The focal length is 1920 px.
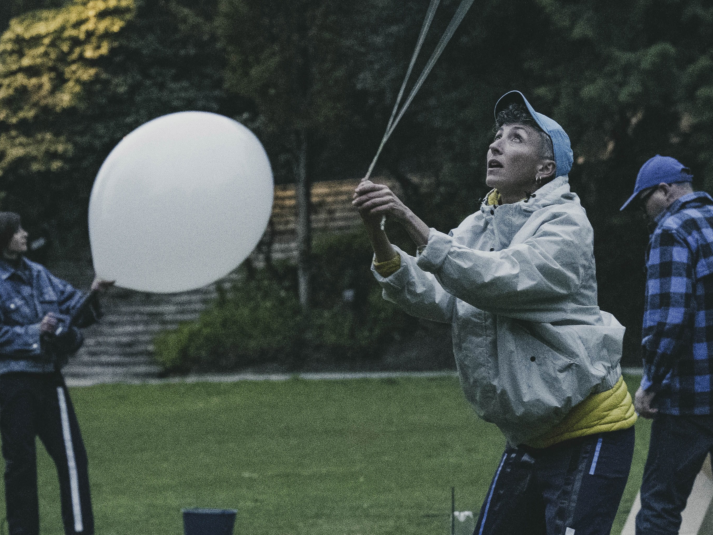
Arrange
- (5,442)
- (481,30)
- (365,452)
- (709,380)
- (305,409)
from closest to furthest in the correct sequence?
(709,380), (5,442), (365,452), (305,409), (481,30)

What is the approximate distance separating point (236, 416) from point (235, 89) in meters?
13.3

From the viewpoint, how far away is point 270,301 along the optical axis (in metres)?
34.9

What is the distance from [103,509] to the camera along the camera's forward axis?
503 inches

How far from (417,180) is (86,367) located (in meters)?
9.11

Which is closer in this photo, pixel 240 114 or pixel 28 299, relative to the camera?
pixel 28 299

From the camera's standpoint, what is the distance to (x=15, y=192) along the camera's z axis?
133 feet

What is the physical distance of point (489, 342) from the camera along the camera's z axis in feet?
17.6

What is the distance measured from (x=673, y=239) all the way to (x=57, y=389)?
396 cm

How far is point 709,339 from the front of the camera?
7397 millimetres

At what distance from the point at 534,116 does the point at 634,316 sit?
85.2ft

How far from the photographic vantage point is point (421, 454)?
16247 millimetres

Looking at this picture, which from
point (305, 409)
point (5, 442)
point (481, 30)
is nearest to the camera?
point (5, 442)

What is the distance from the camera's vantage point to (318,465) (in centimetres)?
1563

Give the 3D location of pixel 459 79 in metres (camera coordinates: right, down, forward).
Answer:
(1.67, -3.03, 31.05)

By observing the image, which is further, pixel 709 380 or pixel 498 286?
pixel 709 380

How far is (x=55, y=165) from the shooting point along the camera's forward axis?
121ft

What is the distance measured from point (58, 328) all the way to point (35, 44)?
2831 centimetres

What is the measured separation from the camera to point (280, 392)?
84.6ft

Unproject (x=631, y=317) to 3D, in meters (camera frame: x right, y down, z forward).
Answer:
(4.46, 0.81, 31.14)

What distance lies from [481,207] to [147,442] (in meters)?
13.1

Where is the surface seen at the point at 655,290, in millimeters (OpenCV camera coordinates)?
(1161, 88, 7465)
